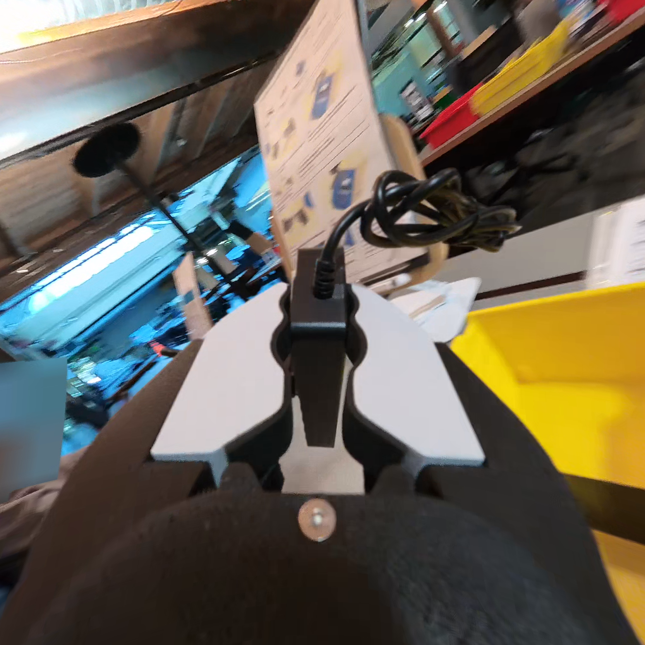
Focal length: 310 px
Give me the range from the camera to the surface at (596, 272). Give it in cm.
40

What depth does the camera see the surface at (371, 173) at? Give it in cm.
42

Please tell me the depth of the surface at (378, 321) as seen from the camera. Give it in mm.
105

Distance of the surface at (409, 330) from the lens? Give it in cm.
10

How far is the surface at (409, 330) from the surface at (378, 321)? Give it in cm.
1

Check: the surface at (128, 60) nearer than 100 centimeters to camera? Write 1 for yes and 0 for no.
0

